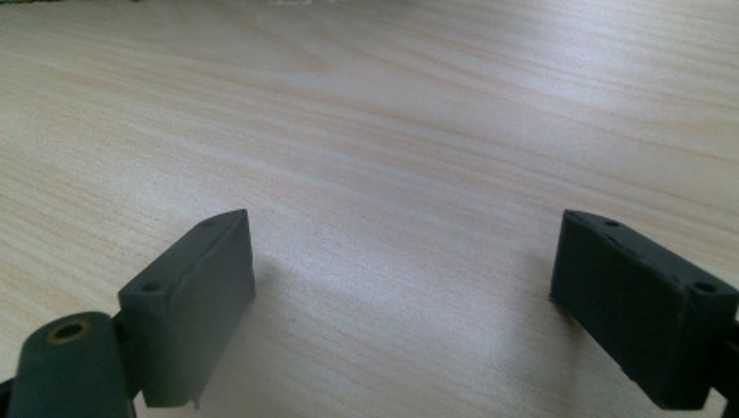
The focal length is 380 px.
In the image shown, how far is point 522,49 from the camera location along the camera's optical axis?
5.81 inches

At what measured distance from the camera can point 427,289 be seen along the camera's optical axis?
10.3cm

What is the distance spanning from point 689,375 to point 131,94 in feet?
0.563

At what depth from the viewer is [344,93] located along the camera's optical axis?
0.137 m

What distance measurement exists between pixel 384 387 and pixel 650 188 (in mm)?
101

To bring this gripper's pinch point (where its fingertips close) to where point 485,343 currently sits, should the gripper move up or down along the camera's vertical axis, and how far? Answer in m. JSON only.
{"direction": "down", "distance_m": 0.028}

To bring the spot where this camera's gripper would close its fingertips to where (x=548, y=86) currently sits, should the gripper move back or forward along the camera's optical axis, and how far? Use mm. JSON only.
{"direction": "forward", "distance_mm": 26}

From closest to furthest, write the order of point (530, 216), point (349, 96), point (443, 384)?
point (443, 384)
point (530, 216)
point (349, 96)

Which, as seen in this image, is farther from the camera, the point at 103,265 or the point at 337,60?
the point at 337,60

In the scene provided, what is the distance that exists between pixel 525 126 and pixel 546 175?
0.066 ft

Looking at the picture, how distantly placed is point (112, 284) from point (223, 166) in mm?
46

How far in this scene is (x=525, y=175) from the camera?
120 millimetres

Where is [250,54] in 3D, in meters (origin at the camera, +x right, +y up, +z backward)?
(-0.046, 0.060, -0.147)

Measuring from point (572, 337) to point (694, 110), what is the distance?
0.099 meters

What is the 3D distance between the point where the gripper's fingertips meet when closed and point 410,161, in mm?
25

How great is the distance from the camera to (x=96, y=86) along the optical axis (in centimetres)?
13.9

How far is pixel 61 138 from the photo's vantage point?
0.420 feet

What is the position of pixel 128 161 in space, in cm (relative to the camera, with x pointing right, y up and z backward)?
(-7.9, 1.5, -12.3)

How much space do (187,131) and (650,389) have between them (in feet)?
0.460

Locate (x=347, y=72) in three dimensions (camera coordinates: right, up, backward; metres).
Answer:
(-0.008, 0.051, -0.142)

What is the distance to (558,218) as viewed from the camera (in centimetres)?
11.3

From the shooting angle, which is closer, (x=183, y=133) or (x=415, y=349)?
(x=415, y=349)

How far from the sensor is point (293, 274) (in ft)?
0.346

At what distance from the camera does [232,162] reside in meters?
0.123

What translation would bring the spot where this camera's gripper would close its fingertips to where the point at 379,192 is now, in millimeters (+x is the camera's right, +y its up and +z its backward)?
(-6, 11, -5)

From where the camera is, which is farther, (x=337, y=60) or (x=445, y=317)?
(x=337, y=60)

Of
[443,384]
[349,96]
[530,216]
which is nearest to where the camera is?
[443,384]
